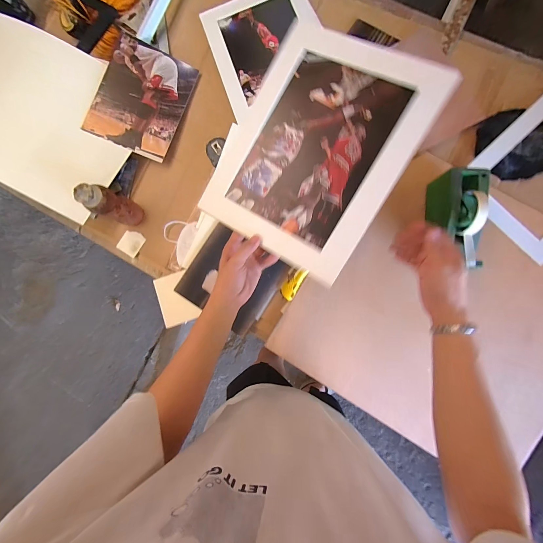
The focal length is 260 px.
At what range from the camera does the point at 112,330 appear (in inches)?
58.28

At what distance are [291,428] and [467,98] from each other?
820 mm

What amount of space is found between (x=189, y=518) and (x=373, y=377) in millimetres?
494

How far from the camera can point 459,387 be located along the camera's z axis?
35.1cm

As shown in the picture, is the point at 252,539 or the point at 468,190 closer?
the point at 252,539

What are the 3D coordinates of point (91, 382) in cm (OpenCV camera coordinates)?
(-100.9, 62.2, 146.4)

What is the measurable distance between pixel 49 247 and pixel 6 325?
0.523 metres

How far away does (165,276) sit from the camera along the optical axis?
0.650 m

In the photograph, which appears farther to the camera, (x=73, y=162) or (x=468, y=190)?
(x=73, y=162)

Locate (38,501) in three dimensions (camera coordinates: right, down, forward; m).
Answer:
(-0.168, 0.166, 0.189)

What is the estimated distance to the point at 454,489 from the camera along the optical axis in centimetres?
32.6

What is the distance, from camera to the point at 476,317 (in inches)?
23.13

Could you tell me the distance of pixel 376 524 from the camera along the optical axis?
26.8 centimetres

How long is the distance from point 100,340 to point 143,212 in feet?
3.831

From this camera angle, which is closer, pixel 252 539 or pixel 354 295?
pixel 252 539

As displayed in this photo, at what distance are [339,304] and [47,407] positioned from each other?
1.823 metres

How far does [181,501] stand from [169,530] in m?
0.045

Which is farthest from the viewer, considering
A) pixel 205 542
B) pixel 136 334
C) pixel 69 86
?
pixel 136 334

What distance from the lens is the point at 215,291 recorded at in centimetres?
42.6

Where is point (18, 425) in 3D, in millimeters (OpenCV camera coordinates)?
(-1479, 898, 1527)

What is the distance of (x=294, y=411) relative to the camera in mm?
472

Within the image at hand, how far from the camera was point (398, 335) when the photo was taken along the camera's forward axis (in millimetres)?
578

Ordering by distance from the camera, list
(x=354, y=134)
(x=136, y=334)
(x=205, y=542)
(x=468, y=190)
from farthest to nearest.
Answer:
(x=136, y=334), (x=468, y=190), (x=354, y=134), (x=205, y=542)
